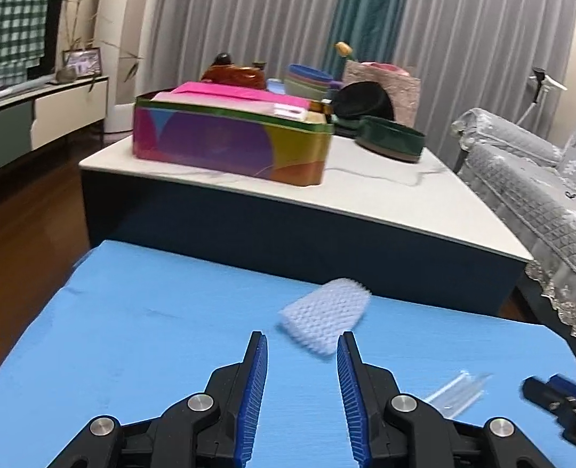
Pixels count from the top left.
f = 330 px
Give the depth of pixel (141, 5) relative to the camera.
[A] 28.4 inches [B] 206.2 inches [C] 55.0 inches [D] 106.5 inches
[C]

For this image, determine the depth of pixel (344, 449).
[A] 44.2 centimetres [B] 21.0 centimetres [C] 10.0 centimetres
[B]

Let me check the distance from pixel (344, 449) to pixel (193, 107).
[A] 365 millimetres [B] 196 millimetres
[A]

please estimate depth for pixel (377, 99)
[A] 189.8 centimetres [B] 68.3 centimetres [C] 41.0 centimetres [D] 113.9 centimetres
[B]

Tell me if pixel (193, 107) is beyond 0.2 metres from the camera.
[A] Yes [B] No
[A]

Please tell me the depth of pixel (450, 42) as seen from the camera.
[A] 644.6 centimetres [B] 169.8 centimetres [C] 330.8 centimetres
[B]

